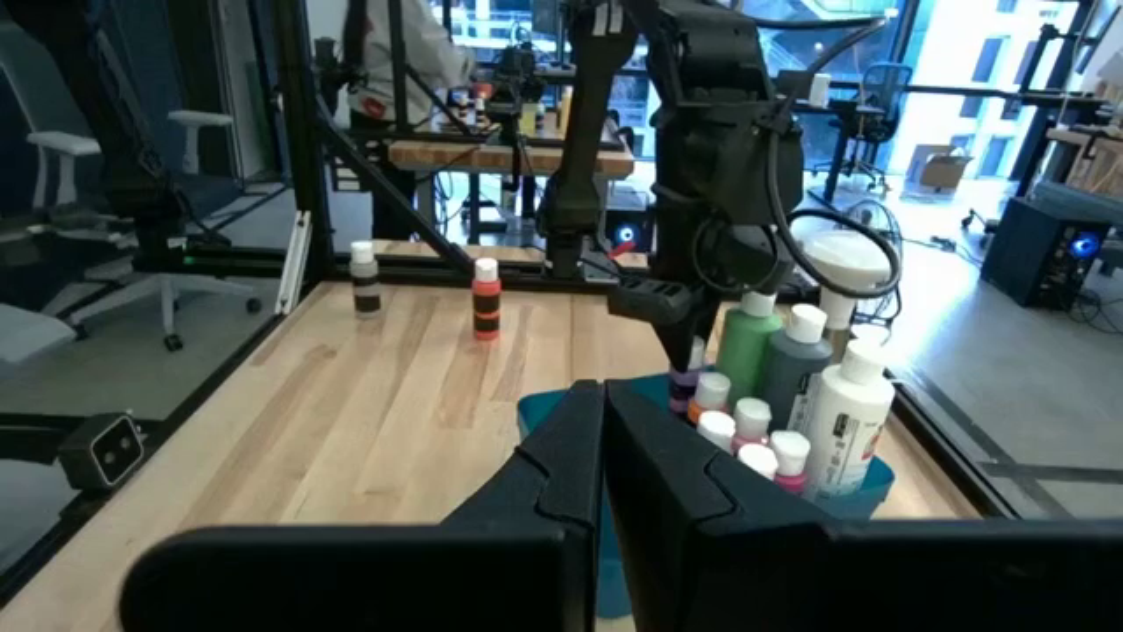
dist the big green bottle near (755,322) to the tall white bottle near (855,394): 0.108 m
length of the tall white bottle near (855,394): 0.114 m
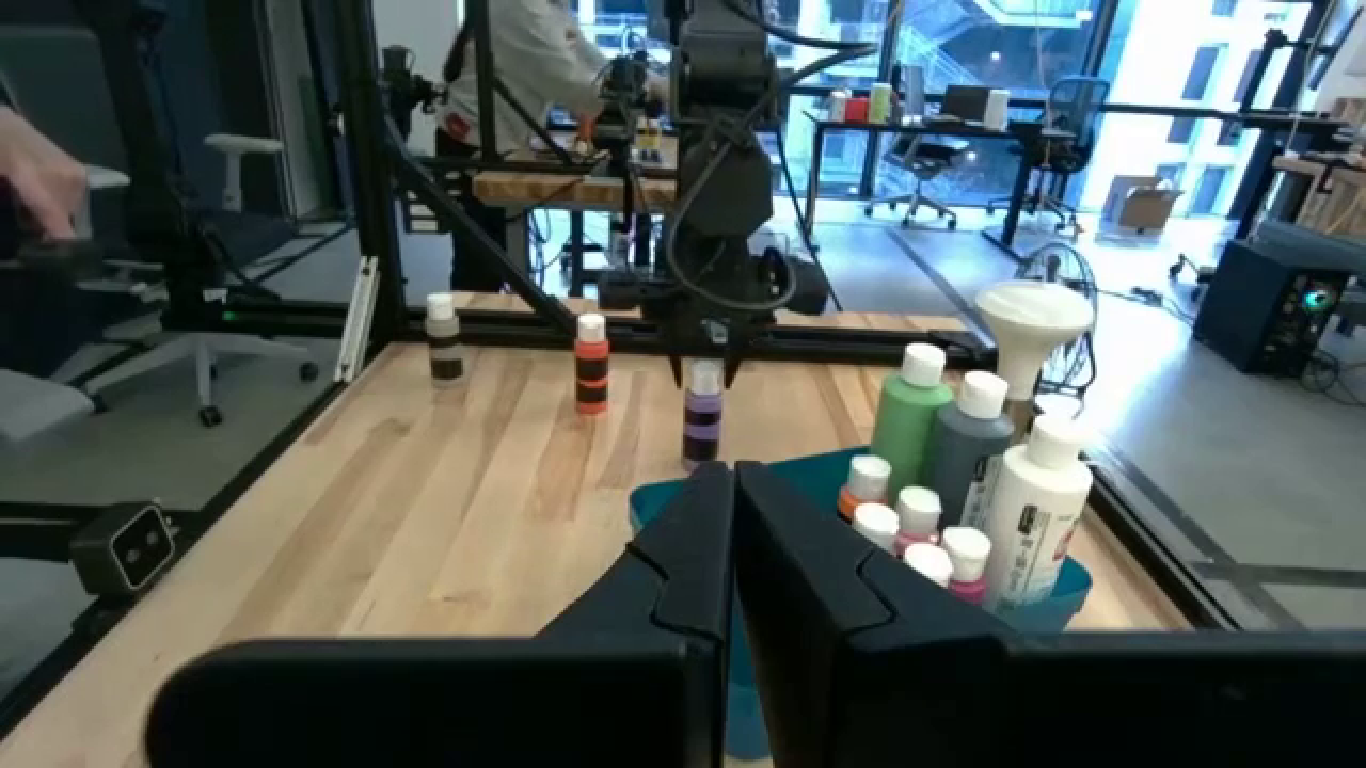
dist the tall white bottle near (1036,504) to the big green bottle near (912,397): 0.112 m
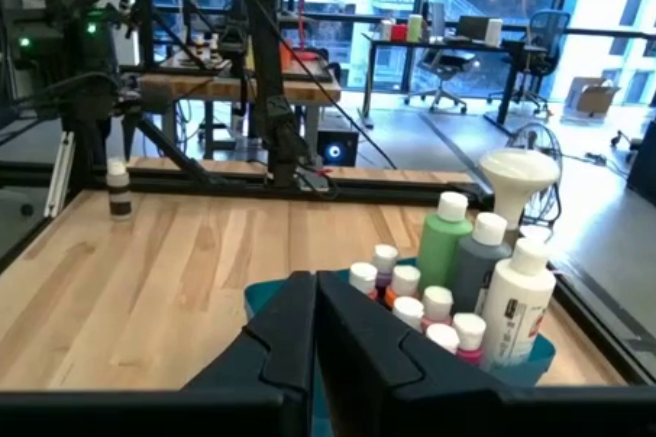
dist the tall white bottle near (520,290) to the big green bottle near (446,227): 0.103 m
